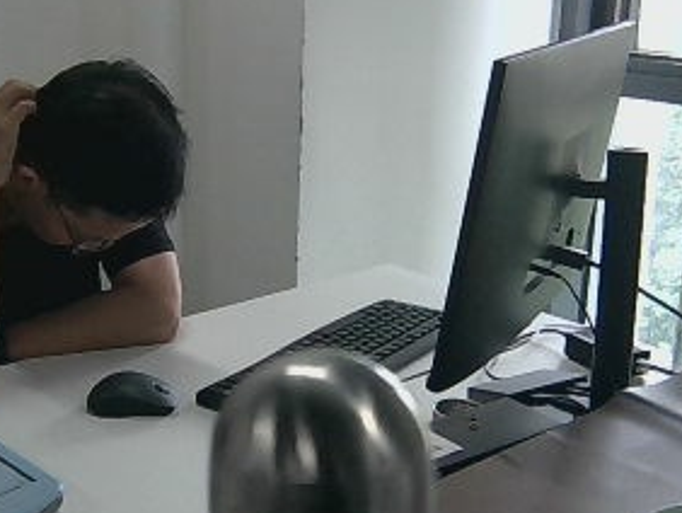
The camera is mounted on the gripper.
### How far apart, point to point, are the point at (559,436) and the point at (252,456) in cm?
about 100.3 centimetres

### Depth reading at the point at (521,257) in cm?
about 116.6 centimetres

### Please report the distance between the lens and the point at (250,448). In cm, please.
about 10.7 centimetres

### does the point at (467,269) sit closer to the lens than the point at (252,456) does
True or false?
false

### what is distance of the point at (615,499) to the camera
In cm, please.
about 96.4 centimetres

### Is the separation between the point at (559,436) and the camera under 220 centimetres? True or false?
true

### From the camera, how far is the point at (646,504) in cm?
about 95.7 centimetres

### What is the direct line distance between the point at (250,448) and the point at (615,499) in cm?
about 90.7 centimetres

